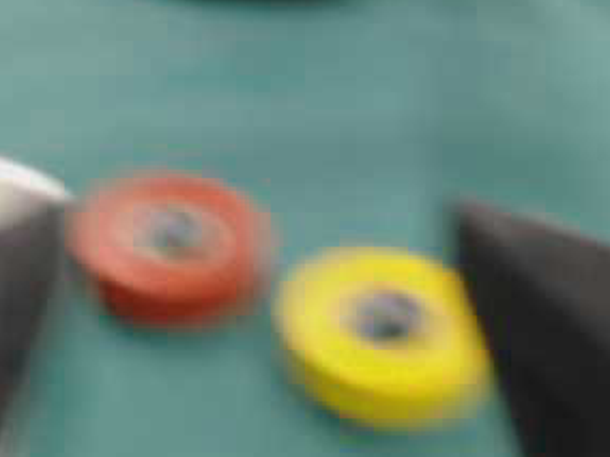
Q1. How far back from the lens is the spot at (437, 5)?
A1. The camera is 0.735m from the spot at (437, 5).

Q2. Check which of the spot at (209, 164) and the spot at (136, 378) is farther from the camera.
A2. It would be the spot at (209, 164).

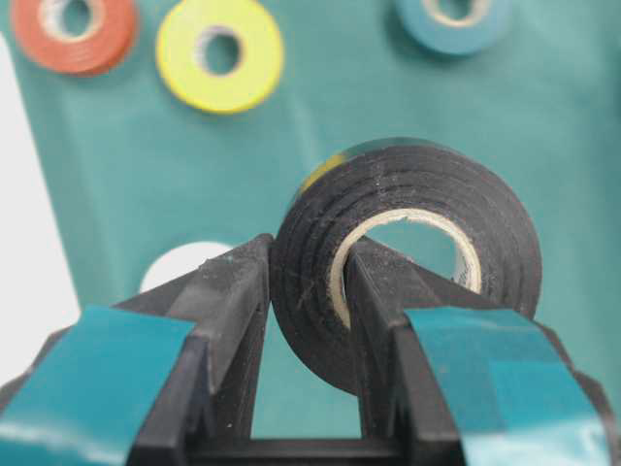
Q3. How far back from the lens is the spot at (396, 150)?
A3. The camera is 0.140m from the spot at (396, 150).

Q4. Check which of the spot at (411, 197) and the spot at (504, 170) is farther from the camera.
A4. It would be the spot at (504, 170).

